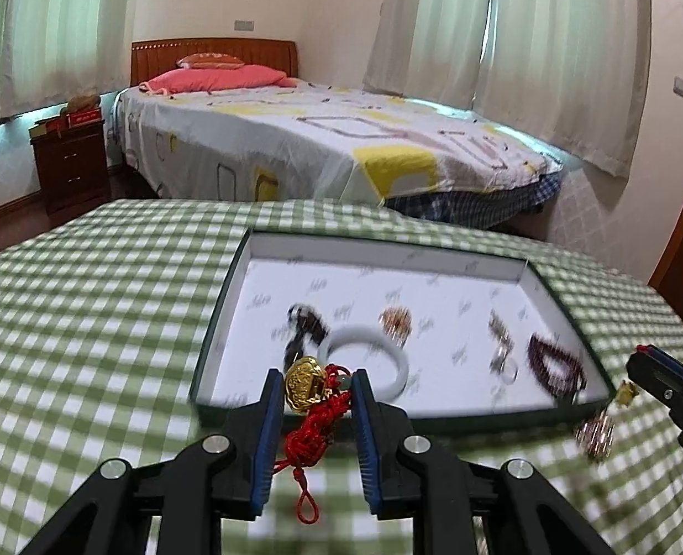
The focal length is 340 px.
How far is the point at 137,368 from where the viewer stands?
21.5cm

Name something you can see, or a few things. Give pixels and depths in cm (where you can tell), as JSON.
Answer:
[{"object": "red knotted cord", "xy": [317, 429]}, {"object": "gold brooch", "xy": [395, 320], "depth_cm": 29.2}, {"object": "green jewelry tray", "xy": [209, 360], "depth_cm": 20.9}, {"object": "green checked tablecloth", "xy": [43, 355], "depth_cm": 19.8}]

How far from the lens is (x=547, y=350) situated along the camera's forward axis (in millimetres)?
281

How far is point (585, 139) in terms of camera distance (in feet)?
4.015

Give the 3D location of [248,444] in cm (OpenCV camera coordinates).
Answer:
(-2.2, 4.0, 7.3)

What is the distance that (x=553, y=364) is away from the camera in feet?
0.901

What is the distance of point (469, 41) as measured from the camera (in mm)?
1410

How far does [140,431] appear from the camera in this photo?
17.4cm

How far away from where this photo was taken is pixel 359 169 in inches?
20.45

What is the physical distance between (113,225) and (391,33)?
2079 millimetres

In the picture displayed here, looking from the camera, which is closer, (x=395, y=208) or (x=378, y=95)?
(x=395, y=208)

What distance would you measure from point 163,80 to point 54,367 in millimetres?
2034

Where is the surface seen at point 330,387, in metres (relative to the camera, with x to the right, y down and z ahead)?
(-0.004, 0.041, 0.122)

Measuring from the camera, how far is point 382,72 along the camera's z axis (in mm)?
1896

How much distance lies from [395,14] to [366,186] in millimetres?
1874

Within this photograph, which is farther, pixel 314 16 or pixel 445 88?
pixel 314 16

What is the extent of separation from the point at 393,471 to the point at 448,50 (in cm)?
204.3

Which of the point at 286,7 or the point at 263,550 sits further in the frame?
the point at 286,7
